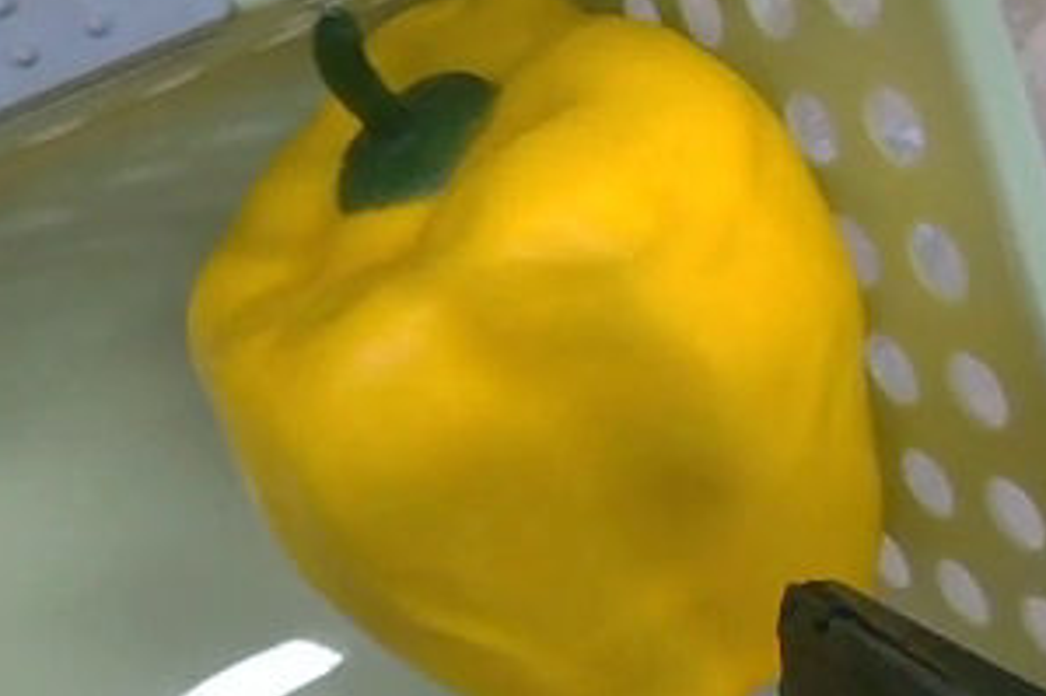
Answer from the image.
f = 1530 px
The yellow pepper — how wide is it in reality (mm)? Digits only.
86
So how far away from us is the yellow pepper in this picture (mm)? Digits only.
146
